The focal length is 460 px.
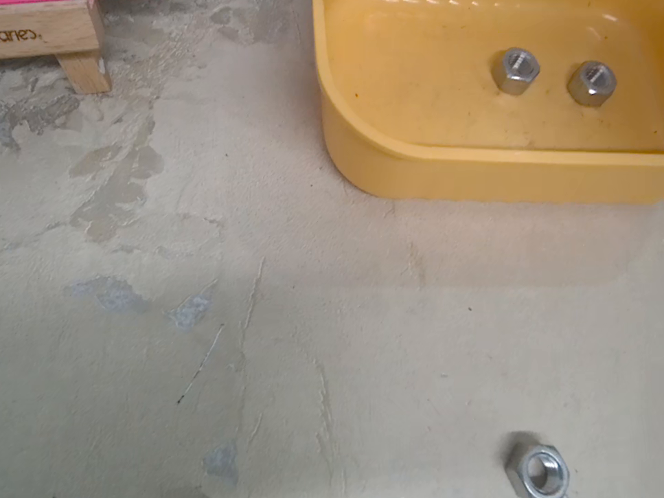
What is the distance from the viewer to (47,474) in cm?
19.6

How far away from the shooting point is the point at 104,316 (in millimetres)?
222

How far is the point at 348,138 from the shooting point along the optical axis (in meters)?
0.219

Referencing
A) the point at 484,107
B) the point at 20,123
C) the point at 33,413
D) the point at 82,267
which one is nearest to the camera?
the point at 33,413

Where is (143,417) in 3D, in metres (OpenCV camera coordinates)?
(-0.087, 0.073, 0.209)

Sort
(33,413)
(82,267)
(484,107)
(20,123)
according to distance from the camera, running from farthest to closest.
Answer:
(484,107) > (20,123) > (82,267) > (33,413)

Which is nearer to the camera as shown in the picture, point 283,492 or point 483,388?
point 283,492

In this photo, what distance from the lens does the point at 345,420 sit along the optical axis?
219 millimetres

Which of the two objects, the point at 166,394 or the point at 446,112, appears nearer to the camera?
the point at 166,394

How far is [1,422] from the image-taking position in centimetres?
20.1

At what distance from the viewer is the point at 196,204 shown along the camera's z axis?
0.814 feet

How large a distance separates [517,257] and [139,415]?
0.210 metres

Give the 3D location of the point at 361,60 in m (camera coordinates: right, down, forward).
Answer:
(0.018, -0.107, 0.287)

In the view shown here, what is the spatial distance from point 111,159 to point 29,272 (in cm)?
6.8

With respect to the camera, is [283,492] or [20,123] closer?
[283,492]

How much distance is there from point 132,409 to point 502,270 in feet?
0.657

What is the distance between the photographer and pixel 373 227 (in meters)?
0.255

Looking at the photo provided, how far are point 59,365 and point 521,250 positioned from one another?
0.801 feet

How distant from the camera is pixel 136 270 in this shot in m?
0.232

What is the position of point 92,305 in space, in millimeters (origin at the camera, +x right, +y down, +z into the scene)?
(-117, 26, 223)

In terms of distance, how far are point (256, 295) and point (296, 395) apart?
0.169ft

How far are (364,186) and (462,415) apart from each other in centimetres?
12.2

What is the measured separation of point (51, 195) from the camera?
0.787 ft
